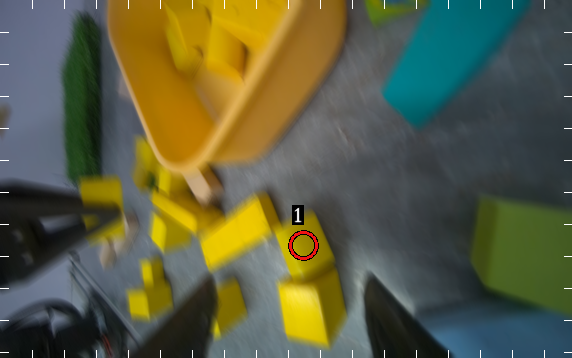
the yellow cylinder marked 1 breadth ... 3 centimeters
